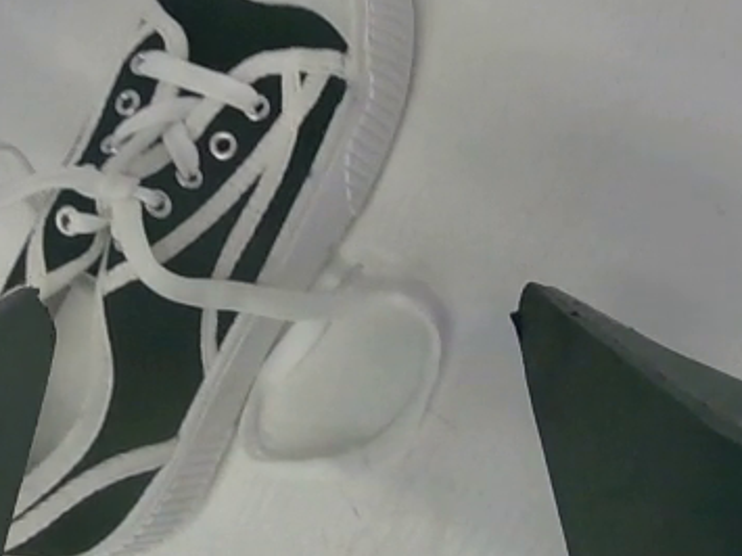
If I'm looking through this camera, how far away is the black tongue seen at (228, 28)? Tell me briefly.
Roughly 26.5 cm.
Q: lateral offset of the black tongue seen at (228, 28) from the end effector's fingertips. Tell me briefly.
Something like 2.0 cm to the left.
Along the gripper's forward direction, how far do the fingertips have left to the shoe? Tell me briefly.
I'd say 8.6 cm.
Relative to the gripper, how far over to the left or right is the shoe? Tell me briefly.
Approximately 2.2 cm to the left.
